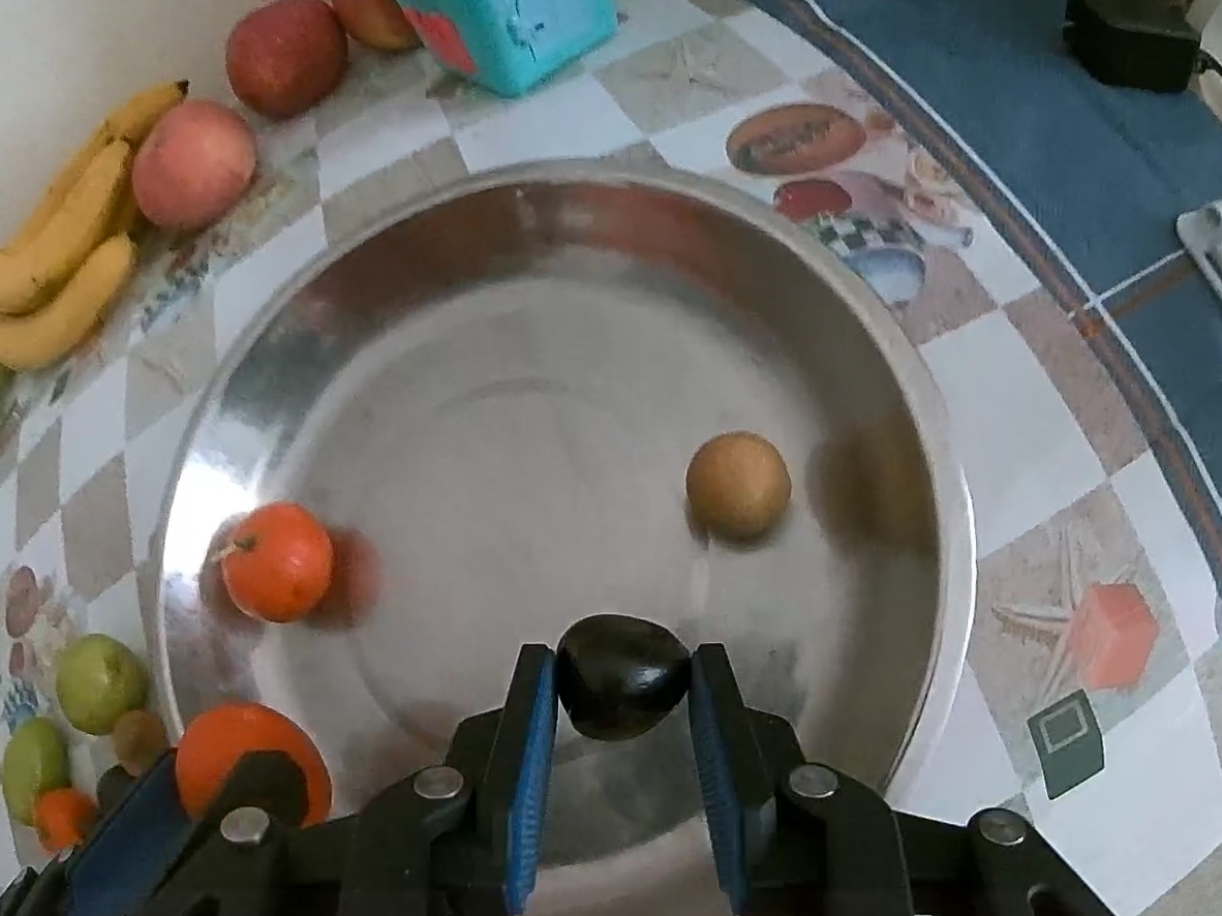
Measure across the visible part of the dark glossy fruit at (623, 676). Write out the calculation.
Actual size ≈ 2.5 cm
Endpoints: (623, 615), (623, 740)
Size in the image = 740 - 615 = 125 px
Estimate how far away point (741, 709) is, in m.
0.10
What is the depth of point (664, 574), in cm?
16.3
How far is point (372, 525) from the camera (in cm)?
18.6
